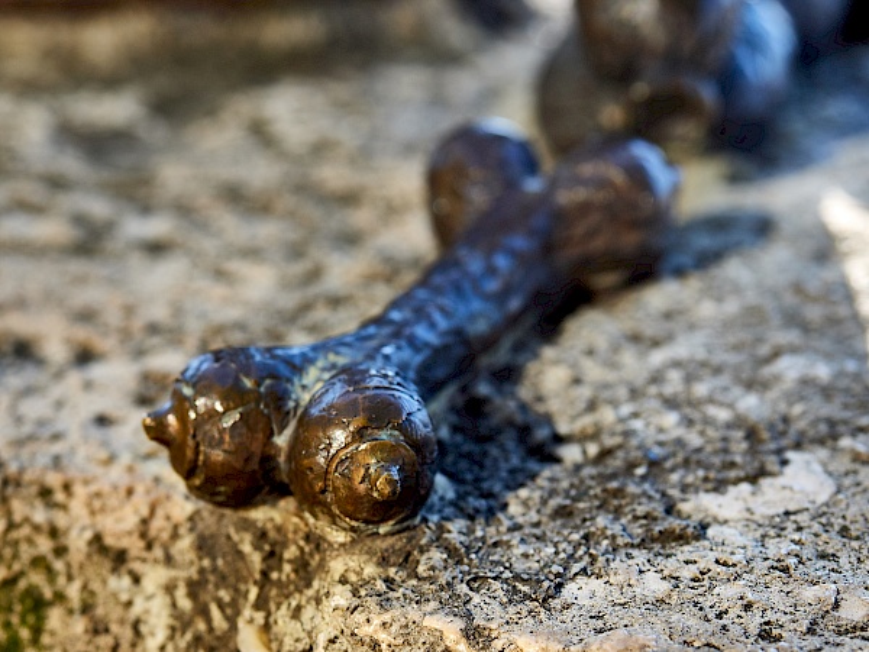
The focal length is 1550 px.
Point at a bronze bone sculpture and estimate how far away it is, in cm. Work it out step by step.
Location: (417, 338)
Endpoints: (204, 499), (652, 147)
Size in pixels = √((652 - 204)² + (499 - 147)²) = 570 px
Physical size ≈ 8.5 cm
Distance = focal length × physical size / size in pixels = 1550 × 8.5 / 570 = 23.1 cm
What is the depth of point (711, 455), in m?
0.234
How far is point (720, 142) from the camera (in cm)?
32.8
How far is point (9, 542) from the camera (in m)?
0.229
